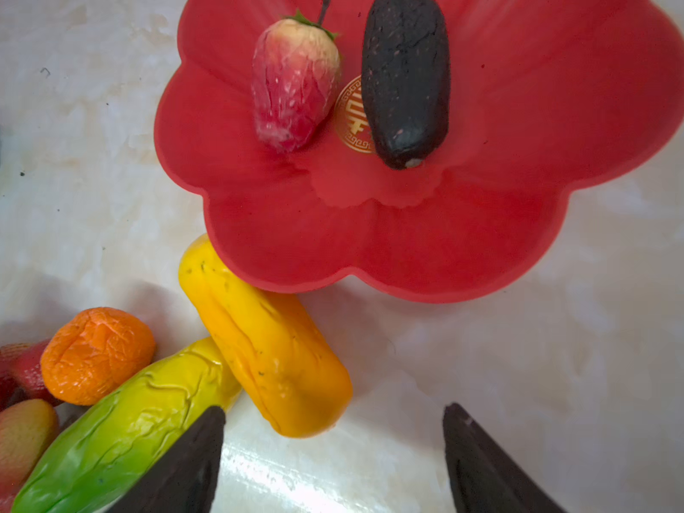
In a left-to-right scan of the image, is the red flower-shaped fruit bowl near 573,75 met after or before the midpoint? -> After.
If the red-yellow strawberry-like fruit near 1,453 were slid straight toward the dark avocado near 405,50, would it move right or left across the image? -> Right.
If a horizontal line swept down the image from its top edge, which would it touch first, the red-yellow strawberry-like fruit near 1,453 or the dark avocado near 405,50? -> The dark avocado.
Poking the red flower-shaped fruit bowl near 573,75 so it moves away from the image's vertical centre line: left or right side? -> Left.
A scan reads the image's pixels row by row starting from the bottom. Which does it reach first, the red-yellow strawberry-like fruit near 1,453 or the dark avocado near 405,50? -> The red-yellow strawberry-like fruit.
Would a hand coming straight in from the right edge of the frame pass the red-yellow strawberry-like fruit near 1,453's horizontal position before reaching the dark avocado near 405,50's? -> No.
